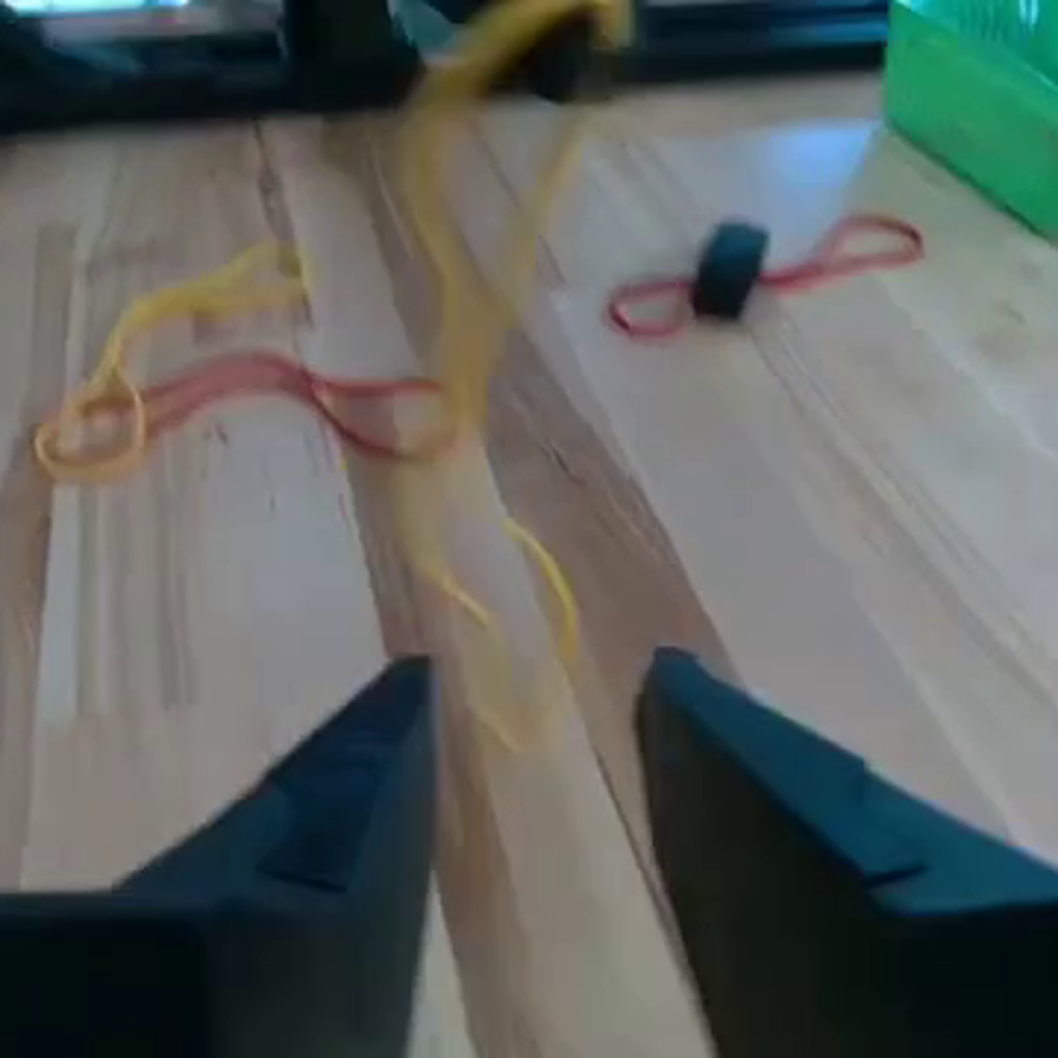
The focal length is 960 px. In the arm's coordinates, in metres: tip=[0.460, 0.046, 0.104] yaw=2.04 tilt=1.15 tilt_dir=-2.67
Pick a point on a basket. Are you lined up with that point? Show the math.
Basket: at (1033, 119)
Where the gripper would land, going straight down: (509, 1019)
Error right in the picture ≈ 0.223 m
Error up in the picture ≈ 0.331 m
Picture right, in the arm's axes = (cos(yaw), sin(yaw)) = (cos(2.04), sin(2.04)) = (-0.452, 0.892)
Picture up, in the arm's axes = (-sin(yaw), cos(yaw)) = (-0.892, -0.452)
Move = error right × picture right + error up × picture up = 0.223 × (-0.452, 0.892) + 0.331 × (-0.892, -0.452) = (-0.396, 0.049) m
New position = tip + move = (0.460, 0.046) + (-0.396, 0.049) = (0.064, 0.095) m
Length of the move = √((-0.396)² + 0.049²) = 0.399 m
Lined up (within 0.02 m)? 0.399 ≥ 0.02, so no
